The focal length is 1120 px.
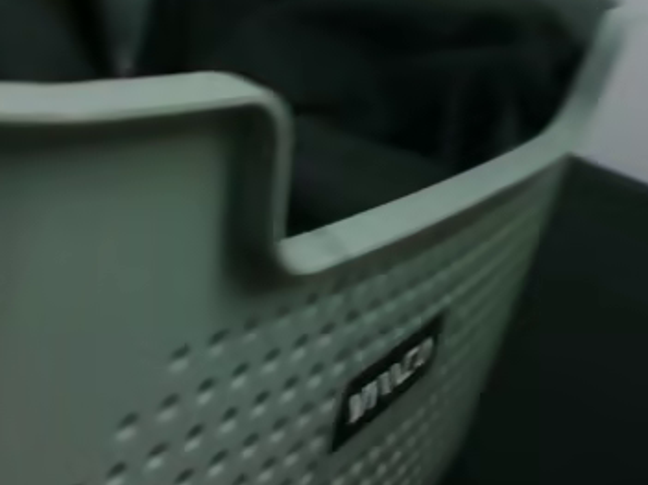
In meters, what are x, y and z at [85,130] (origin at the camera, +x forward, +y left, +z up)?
(0.147, 0.031, 0.015)

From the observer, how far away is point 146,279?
6.86 inches

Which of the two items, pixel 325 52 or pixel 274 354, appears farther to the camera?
pixel 325 52

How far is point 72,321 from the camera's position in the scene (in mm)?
163

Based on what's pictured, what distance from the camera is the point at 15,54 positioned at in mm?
241

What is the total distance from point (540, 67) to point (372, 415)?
0.399 feet

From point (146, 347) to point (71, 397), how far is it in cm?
1.6

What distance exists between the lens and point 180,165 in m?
0.167

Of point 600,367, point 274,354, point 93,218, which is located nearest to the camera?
point 93,218

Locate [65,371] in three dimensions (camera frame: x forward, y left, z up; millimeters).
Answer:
(167, 38, -19)

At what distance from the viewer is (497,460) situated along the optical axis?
438 millimetres

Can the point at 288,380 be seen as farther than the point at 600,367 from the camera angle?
No

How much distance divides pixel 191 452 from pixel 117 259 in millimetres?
57

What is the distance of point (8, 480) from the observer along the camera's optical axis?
6.57 inches

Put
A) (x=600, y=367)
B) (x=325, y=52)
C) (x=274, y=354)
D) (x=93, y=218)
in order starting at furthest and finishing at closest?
(x=600, y=367)
(x=325, y=52)
(x=274, y=354)
(x=93, y=218)

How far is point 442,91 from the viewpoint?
12.78 inches

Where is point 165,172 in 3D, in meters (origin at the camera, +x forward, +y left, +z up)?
(0.166, 0.024, 0.010)

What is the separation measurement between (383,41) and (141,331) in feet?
0.630

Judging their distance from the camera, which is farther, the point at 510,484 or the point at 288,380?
the point at 510,484

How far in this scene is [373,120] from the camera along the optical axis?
1.068 feet

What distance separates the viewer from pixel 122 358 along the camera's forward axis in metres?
0.178

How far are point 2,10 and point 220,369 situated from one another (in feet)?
0.331

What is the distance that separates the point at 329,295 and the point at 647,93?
74.0 centimetres
